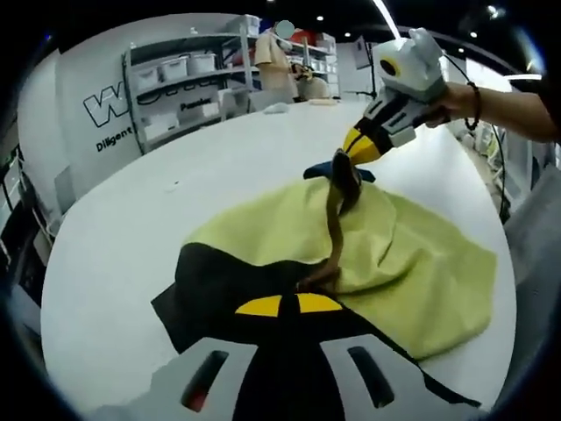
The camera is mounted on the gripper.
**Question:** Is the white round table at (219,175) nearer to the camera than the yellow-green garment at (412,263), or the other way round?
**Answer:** The yellow-green garment at (412,263) and the white round table at (219,175) differ in depth, and the closer of them is the yellow-green garment.

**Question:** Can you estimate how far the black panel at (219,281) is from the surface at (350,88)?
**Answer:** The estimated distance from the black panel at (219,281) to the surface at (350,88) is 5058 mm.

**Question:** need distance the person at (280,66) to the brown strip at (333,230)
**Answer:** The actual distance between the person at (280,66) and the brown strip at (333,230) is close to 1571 mm.

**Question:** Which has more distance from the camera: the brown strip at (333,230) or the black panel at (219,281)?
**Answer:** Of the black panel at (219,281) and the brown strip at (333,230), the one farther from the camera is the brown strip.

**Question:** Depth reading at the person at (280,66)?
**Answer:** The person at (280,66) appears at a camera distance of 1183 mm.

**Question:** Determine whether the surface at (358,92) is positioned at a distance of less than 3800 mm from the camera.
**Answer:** Yes.

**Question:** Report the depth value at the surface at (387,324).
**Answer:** The distance from the camera to the surface at (387,324) comes out to 103 mm.

